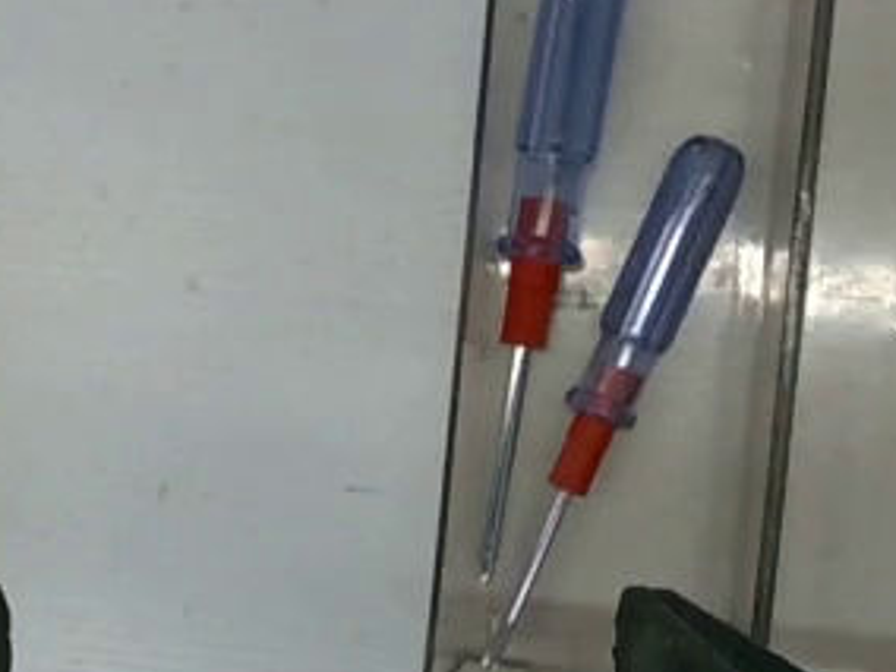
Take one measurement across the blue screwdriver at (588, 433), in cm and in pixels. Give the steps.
True size ≈ 16.3 cm
Endpoints: (483, 668), (721, 139)
Size in the image = √((721 - 483)² + (668 - 139)²) = 580 px
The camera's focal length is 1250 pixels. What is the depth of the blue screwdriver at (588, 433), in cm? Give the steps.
Distance = focal length · true size / size in the image = 1250 · 16.3 / 580 = 35.1 cm
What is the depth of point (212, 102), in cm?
38.0
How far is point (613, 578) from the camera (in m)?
0.356
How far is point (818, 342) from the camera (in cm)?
34.2
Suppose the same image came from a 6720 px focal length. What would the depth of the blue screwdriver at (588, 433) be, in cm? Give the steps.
Distance = focal length · true size / size in the image = 6720 · 16.3 / 580 = 188.9 cm
